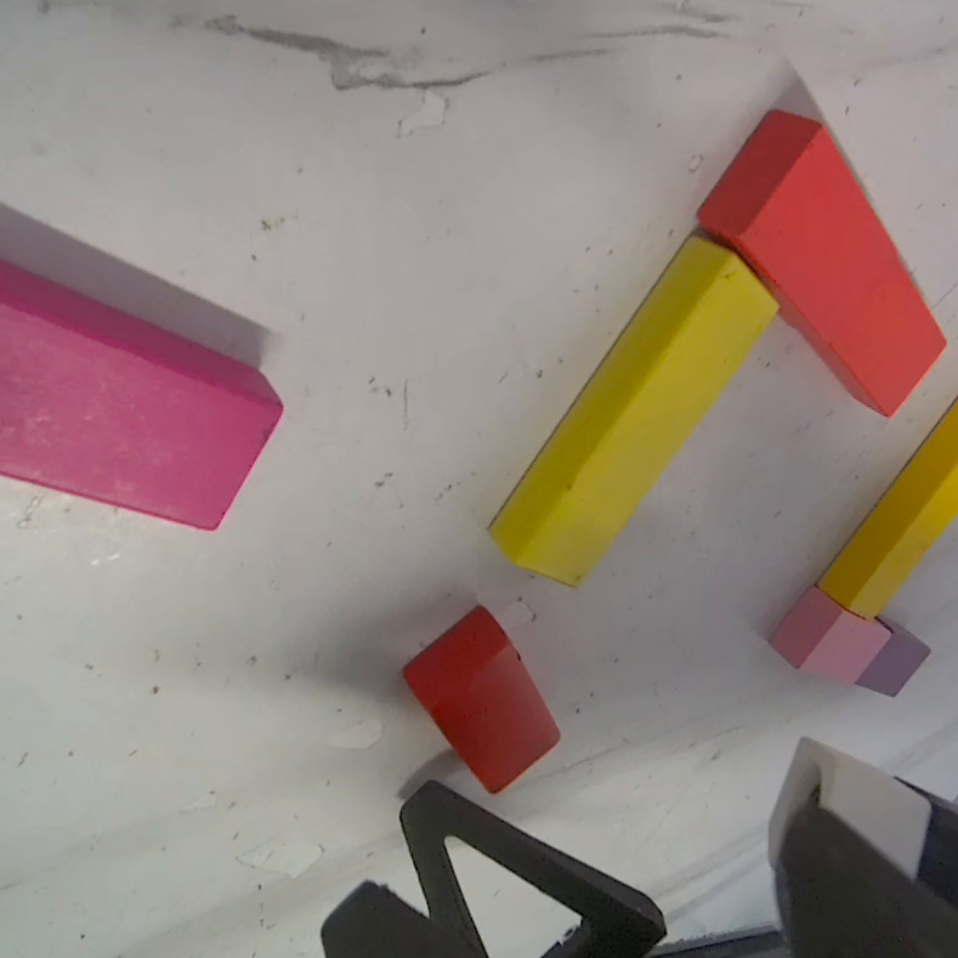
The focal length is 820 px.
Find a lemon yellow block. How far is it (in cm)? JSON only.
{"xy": [646, 397], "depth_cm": 20.2}
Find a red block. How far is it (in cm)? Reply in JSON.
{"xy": [792, 210], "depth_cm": 19.5}
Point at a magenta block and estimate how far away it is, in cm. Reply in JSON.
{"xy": [39, 387], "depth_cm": 13.0}
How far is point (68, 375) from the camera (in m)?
0.132
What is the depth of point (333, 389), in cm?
17.6
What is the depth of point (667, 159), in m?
0.190
